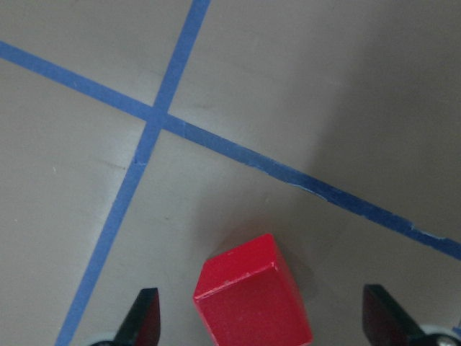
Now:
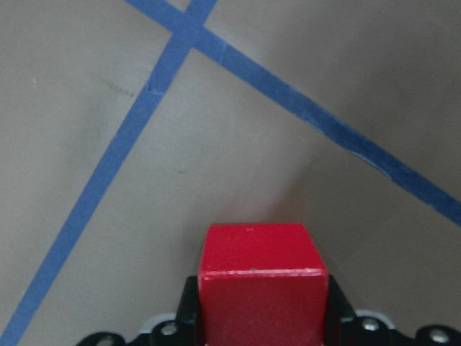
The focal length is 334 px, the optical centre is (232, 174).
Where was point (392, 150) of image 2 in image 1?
[322, 178]
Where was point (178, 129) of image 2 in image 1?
[161, 187]
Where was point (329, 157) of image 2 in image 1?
[275, 191]
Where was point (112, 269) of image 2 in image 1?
[126, 301]
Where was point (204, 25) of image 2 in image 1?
[168, 112]
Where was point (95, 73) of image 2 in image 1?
[96, 156]
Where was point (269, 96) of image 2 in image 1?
[223, 153]
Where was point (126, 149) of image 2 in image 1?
[125, 207]
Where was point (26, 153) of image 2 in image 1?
[53, 221]
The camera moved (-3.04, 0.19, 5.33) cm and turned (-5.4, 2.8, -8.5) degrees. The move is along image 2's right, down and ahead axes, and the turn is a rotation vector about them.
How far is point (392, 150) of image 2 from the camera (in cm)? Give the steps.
Match in image 1: (322, 178)
Lens distortion: small
Corrected for the turn = (322, 178) rotated by (5.4, -2.8, 8.5) degrees = (306, 159)
Shift in x = 306 − 392 = -86 px
Pixels from centre = 306 − 232 = 74 px
Depth = (focal length × move right − pixels from centre × move ahead) / shift = (334 × (-3.04) − 74 × 5.33) / (-86) = (-1015.36 − 394.42) / (-86) = -1409.78 / (-86) = 16.4 cm
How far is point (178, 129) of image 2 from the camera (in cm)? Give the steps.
Match in image 1: (161, 187)
Lens distortion: small
Corrected for the turn = (161, 187) rotated by (5.4, -2.8, 8.5) degrees = (145, 144)
Shift in x = 145 − 178 = -33 px
Pixels from centre = 145 − 232 = -87 px
Depth = (focal length × move right − pixels from centre × move ahead) / shift = (334 × (-3.04) − (-87) × 5.33) / (-33) = (-1015.36 − (-463.71)) / (-33) = -551.65 / (-33) = 16.7 cm
